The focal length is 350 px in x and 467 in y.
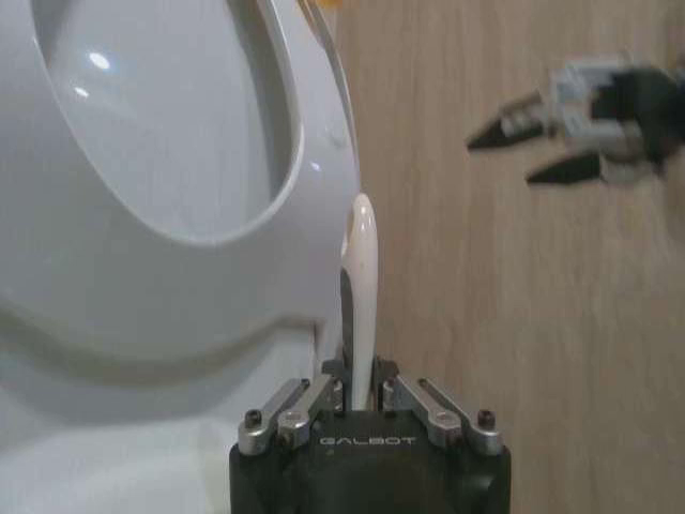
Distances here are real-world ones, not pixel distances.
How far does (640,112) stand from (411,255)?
0.489 m

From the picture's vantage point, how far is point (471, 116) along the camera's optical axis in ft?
2.101

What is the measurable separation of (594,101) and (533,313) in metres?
0.363

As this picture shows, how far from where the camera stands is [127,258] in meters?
0.232

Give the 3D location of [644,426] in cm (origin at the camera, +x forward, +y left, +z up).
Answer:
(43.3, -37.2, -15.4)

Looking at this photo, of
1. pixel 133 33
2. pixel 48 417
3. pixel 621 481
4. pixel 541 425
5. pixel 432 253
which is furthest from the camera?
pixel 432 253

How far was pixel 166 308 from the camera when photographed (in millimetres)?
258

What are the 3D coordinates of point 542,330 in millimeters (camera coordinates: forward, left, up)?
(521, -292, -77)

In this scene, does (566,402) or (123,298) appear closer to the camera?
(123,298)

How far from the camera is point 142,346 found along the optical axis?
25.6cm

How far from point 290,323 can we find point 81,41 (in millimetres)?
249

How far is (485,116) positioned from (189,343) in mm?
564

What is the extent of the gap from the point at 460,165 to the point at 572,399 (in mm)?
337

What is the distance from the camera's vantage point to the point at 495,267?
1.893ft

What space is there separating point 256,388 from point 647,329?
48.3cm

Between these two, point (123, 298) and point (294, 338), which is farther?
point (294, 338)

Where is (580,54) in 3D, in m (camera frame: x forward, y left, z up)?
(0.536, -0.362, 0.242)

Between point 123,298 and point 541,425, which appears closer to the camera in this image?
point 123,298

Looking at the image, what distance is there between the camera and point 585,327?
48.5cm

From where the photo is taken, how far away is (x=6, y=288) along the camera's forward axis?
19.6 centimetres

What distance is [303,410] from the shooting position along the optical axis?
0.129 meters

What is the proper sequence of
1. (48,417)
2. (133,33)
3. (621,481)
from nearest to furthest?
(48,417) < (133,33) < (621,481)

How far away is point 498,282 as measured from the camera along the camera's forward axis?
0.570 m
